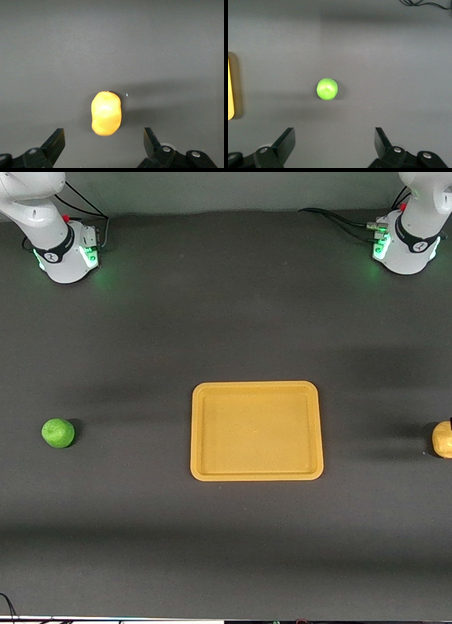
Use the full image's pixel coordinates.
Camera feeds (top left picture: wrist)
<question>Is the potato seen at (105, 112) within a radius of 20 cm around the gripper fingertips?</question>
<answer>Yes</answer>
